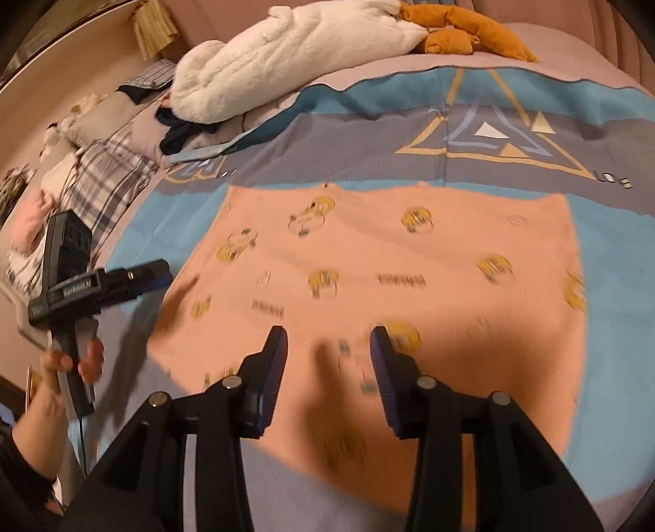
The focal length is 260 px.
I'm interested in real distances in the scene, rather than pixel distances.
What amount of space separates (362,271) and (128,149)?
41.79 inches

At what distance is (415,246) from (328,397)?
0.118m

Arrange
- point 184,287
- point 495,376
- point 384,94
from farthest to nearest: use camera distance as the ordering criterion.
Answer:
point 384,94 → point 184,287 → point 495,376

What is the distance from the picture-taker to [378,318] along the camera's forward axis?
15.9cm

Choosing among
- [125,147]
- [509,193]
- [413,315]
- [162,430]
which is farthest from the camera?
[125,147]

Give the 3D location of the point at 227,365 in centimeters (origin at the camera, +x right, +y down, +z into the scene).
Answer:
(-7.7, 7.6, 17.7)

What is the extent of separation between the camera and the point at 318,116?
1.192 feet

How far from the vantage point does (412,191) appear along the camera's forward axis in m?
0.208

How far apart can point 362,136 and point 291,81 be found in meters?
0.194

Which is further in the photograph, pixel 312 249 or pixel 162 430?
pixel 312 249

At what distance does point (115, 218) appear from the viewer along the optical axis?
613 millimetres

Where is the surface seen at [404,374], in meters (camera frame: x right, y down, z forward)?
(0.028, 0.040, 0.085)

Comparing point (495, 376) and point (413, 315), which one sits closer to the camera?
point (495, 376)

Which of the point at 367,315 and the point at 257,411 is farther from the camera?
the point at 367,315

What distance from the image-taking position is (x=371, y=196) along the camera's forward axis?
0.743 feet

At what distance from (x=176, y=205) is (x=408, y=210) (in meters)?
0.437

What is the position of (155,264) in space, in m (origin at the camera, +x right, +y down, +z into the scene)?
(-0.196, -0.002, 0.246)

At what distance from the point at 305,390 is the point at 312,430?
2.6cm

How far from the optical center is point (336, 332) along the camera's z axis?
16.4cm

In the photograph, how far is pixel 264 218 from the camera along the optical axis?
0.859 feet

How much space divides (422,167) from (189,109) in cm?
48.4

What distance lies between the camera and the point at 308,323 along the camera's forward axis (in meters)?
0.175

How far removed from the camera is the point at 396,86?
0.909 ft
